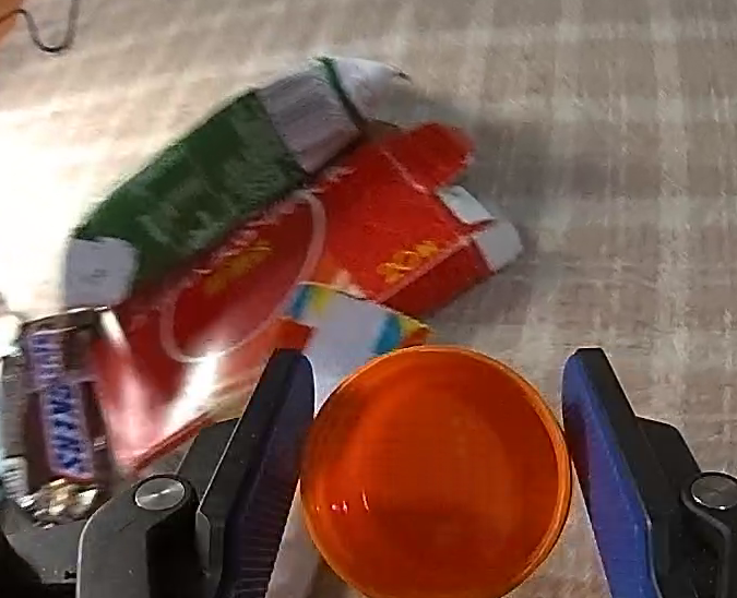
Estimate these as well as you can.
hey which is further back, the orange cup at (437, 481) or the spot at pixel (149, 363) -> It's the spot at pixel (149, 363).
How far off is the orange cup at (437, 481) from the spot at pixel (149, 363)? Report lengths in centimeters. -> ~14.1 cm
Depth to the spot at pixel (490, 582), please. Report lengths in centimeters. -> 10.6 cm.
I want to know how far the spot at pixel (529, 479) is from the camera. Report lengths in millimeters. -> The camera is 108 mm from the spot at pixel (529, 479).
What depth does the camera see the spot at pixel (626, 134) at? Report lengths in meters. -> It's about 0.230 m away.
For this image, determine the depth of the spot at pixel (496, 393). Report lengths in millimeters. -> About 114 mm from the camera.
